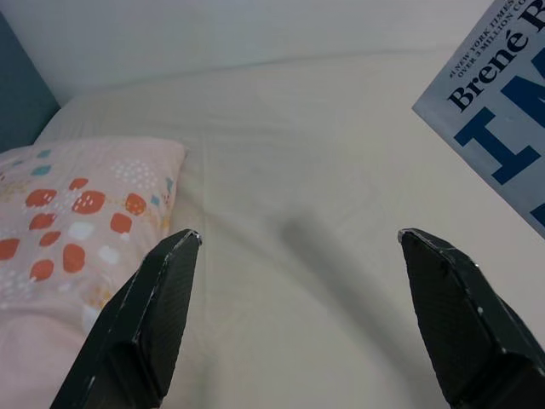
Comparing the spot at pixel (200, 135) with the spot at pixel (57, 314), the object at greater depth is the spot at pixel (200, 135).
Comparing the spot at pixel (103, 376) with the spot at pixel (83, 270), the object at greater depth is the spot at pixel (83, 270).
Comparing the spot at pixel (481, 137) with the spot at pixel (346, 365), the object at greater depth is the spot at pixel (346, 365).
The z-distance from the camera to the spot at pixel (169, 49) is 819 mm.
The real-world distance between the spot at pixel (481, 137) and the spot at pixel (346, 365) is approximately 275 mm.
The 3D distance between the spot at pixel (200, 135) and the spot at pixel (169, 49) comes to 275 mm.
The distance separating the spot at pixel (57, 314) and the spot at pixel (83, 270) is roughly 50 mm.
